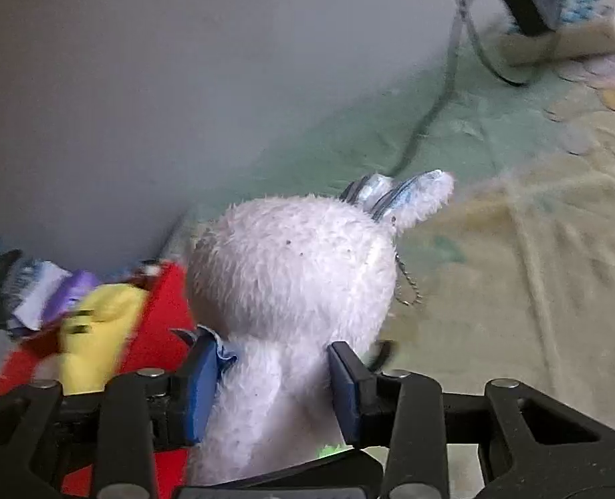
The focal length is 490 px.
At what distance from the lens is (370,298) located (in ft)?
0.47

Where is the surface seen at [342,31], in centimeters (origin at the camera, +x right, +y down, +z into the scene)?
(4.9, -28.4, 60.6)

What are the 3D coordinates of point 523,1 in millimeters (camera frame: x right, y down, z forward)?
(208, -231, 398)

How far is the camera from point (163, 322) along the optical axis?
0.33 meters

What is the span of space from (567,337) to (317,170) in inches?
16.64

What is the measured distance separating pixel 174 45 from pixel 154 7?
0.06m

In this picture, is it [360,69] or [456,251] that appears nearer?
[456,251]

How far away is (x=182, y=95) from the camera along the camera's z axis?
0.71 metres

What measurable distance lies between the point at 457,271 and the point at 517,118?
17.4 centimetres

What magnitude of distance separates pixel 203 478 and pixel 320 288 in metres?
0.06

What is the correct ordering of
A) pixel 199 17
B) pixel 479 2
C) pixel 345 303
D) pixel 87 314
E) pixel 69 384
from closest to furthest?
pixel 345 303 → pixel 69 384 → pixel 87 314 → pixel 479 2 → pixel 199 17

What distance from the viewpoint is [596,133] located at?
1.104 ft

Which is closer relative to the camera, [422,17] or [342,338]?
[342,338]

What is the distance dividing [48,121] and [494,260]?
0.78 m

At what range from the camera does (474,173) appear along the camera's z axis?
412mm

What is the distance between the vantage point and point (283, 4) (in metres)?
0.59

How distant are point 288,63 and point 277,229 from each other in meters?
0.57

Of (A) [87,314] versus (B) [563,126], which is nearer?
(A) [87,314]

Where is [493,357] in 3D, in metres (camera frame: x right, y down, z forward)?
(0.111, 0.065, 0.279)

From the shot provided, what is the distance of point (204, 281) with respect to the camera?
0.14 m

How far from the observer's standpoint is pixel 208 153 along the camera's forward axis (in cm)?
77.7

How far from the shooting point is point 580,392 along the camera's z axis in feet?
0.74

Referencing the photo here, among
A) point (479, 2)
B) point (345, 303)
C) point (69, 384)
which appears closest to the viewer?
point (345, 303)
